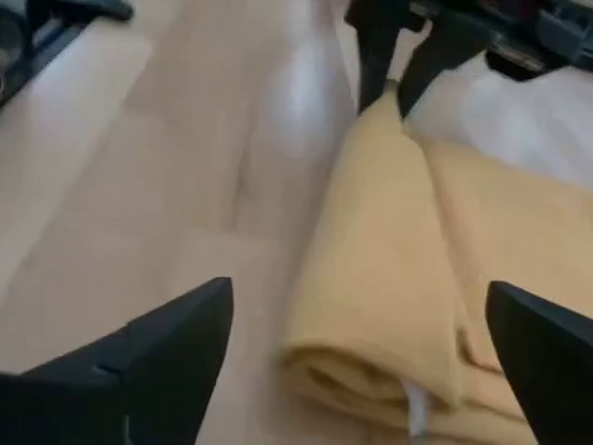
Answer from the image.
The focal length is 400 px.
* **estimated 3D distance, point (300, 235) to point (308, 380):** 2.9 inches.
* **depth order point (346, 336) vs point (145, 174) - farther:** Point (145, 174).
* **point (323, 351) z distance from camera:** 4.5 inches.
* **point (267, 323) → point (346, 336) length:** 1.6 inches.
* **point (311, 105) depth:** 10.5 inches.
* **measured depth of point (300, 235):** 7.1 inches.
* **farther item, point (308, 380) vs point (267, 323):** Point (267, 323).
